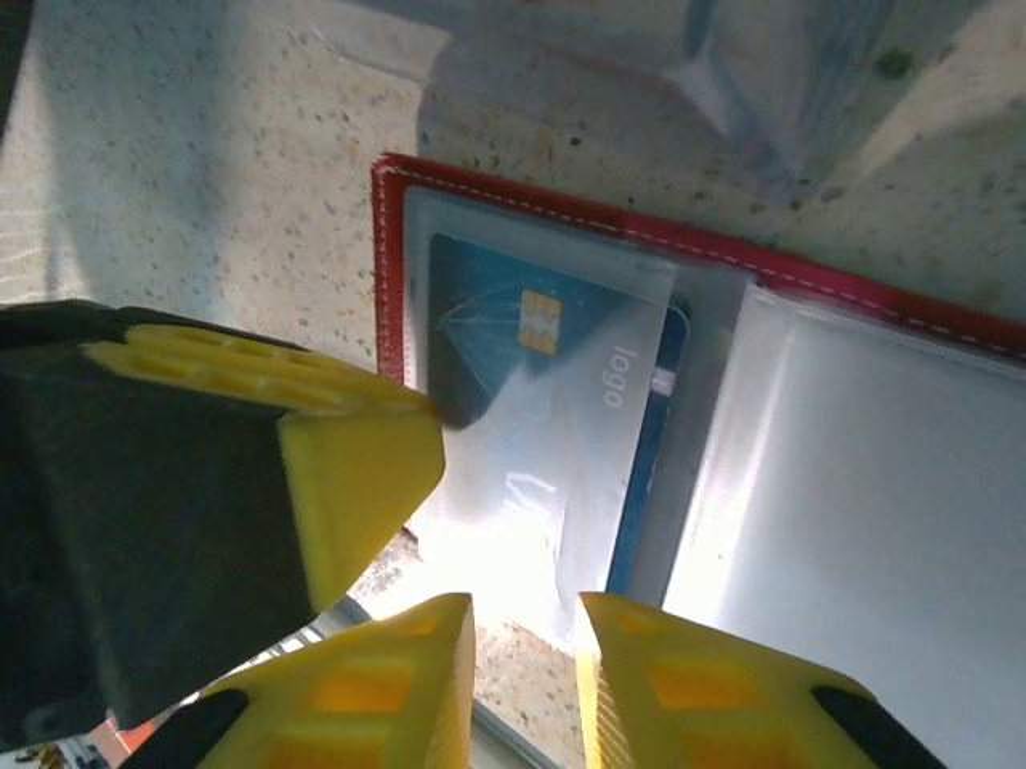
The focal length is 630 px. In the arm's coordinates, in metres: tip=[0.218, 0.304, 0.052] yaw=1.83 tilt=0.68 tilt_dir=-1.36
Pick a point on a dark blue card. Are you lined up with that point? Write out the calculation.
Dark blue card: pixel (481, 353)
Where the gripper would land, going straight down: (634, 520)
Gap right in the image ~ -0.035 m
Gap up in the image ~ 0.026 m
Image right, in the arm's axes = (cos(yaw), sin(yaw)) = (cos(1.83), sin(1.83)) = (-0.256, 0.967)
Image up, in the arm's axes = (-sin(yaw), cos(yaw)) = (-0.967, -0.256)
Move = gap right * image right + gap up * image up = -0.035 * (-0.256, 0.967) + 0.026 * (-0.967, -0.256) = (-0.016, -0.041) m
New position = tip + move = (0.218, 0.304) + (-0.016, -0.041) = (0.202, 0.263) m
Distance to move = sqrt((-0.016)**2 + (-0.041)**2) = 0.044 m
Lined up (within 0.02 m)? 0.044 >= 0.02, so no
